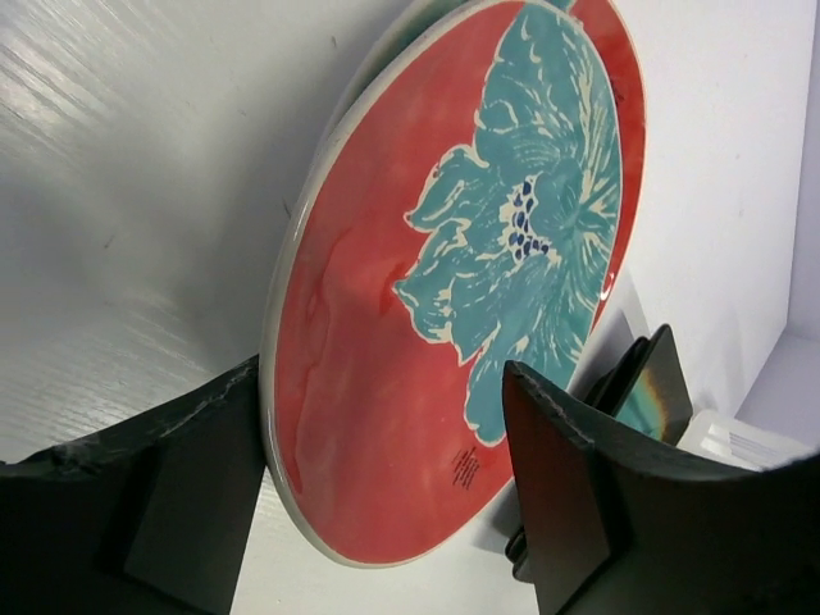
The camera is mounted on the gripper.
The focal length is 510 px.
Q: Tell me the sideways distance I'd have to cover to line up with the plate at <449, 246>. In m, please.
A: 0.020 meters right
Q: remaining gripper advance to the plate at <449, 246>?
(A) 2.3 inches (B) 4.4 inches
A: A
